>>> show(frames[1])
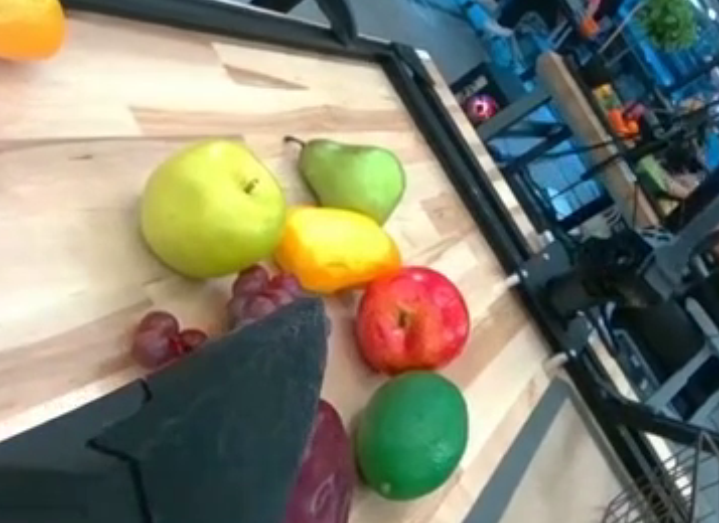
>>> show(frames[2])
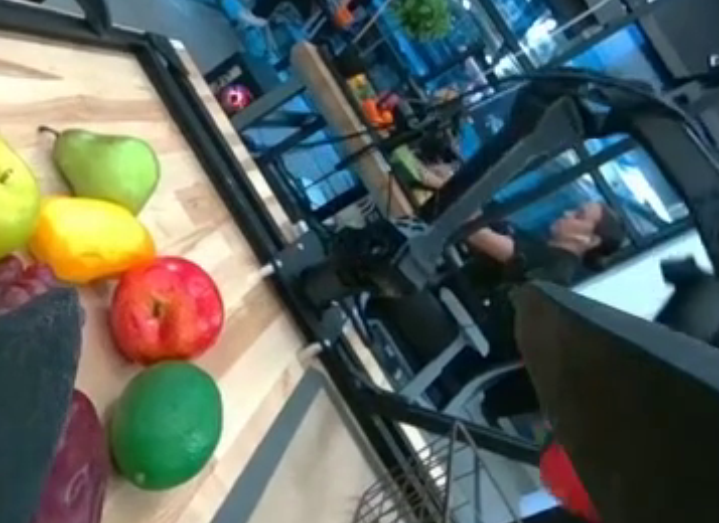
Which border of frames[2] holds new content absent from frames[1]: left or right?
right

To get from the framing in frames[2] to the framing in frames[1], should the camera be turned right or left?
left

